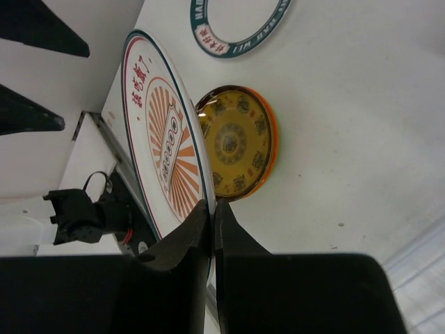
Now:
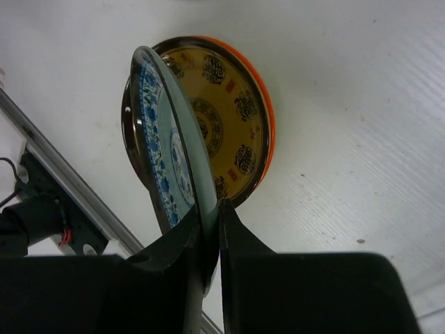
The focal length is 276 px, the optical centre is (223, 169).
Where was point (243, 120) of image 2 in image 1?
[258, 135]
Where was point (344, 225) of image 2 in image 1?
[329, 212]
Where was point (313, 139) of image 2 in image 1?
[306, 149]
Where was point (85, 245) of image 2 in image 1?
[140, 243]
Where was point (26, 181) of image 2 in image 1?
[109, 192]
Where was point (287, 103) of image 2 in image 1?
[289, 126]
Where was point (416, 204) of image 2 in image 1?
[377, 192]
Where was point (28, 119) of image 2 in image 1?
[121, 148]
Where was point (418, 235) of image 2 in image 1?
[381, 216]
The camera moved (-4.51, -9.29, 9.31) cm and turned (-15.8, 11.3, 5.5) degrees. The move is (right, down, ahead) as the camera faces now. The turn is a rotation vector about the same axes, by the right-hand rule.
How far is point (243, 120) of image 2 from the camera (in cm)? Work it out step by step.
In image 1: (258, 135)
Lens distortion: small
With the camera's turn undone = (258, 135) rotated by (15.8, -11.3, -5.5) degrees = (196, 52)
Disparity in y = 52 - 120 = -68 px
Pixels from centre = 52 - 169 = -117 px
Depth = (focal length × move down - pixels from centre × move ahead) / disparity = (276 × (-9.29) - (-117) × 9.31) / (-68) = (-2564.04 - (-1089.27)) / (-68) = -1474.77 / (-68) = 21.7 cm
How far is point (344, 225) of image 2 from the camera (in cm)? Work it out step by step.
In image 1: (329, 212)
Lens distortion: small
With the camera's turn undone = (329, 212) rotated by (15.8, -11.3, -5.5) degrees = (270, 128)
Disparity in y = 128 - 225 = -97 px
Pixels from centre = 128 - 169 = -41 px
Depth = (focal length × move down - pixels from centre × move ahead) / disparity = (276 × (-9.29) - (-41) × 9.31) / (-97) = (-2564.04 - (-381.71)) / (-97) = -2182.33 / (-97) = 22.5 cm
